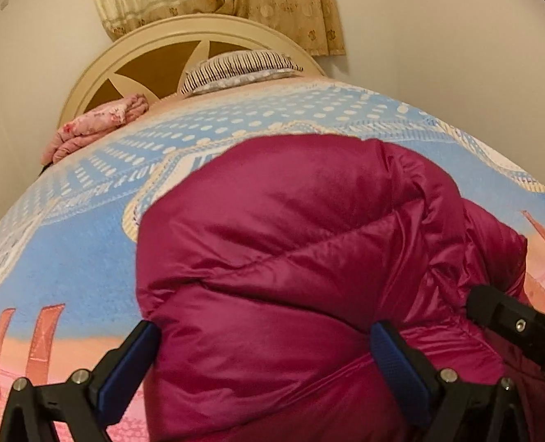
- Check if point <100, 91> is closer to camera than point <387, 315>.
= nope
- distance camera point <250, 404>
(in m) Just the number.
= 0.076
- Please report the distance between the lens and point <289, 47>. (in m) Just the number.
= 1.301
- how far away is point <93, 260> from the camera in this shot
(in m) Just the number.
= 0.245
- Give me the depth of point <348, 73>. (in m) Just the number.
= 1.509
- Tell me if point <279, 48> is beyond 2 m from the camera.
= nope
